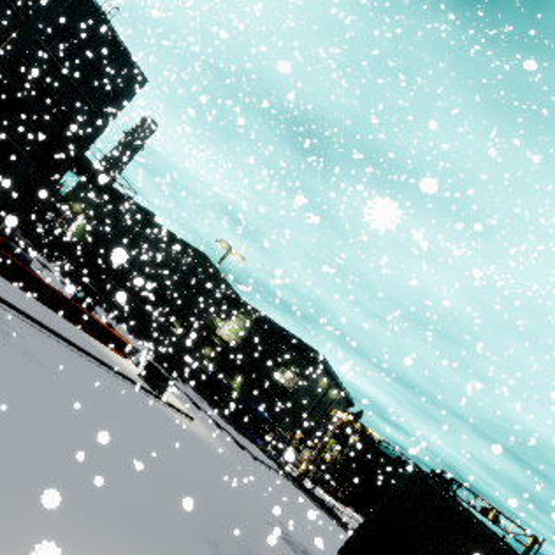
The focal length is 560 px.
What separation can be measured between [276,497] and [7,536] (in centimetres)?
2963

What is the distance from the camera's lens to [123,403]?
2226 cm

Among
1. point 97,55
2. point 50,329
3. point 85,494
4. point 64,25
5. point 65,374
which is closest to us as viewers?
point 85,494

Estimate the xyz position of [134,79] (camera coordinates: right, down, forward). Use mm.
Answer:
(-9389, -12951, 34482)

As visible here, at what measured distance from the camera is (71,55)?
30.3 metres

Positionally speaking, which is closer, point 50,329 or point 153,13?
point 153,13

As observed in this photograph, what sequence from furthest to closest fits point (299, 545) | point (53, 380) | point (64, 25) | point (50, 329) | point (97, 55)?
point (97, 55) → point (64, 25) → point (299, 545) → point (50, 329) → point (53, 380)

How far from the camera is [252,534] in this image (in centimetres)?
1944

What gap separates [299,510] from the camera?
38.9 metres

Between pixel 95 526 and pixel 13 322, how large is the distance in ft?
38.1

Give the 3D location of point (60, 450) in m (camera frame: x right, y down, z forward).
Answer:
(-4.47, 3.50, 11.27)

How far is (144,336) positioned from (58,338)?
117 ft

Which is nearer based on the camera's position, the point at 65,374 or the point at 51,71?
the point at 65,374

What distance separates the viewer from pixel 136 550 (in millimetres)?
10015

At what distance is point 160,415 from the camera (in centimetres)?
2744

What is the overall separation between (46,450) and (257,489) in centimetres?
2237

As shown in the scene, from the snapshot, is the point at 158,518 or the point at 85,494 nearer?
the point at 85,494

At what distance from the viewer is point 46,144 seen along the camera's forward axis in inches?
1253

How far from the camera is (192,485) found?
18.7m

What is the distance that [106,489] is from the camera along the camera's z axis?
454 inches

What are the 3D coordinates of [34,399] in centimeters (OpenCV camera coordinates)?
(-579, 288, 1283)

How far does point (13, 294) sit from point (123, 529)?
15323mm

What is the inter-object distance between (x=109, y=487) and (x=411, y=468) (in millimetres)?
7331
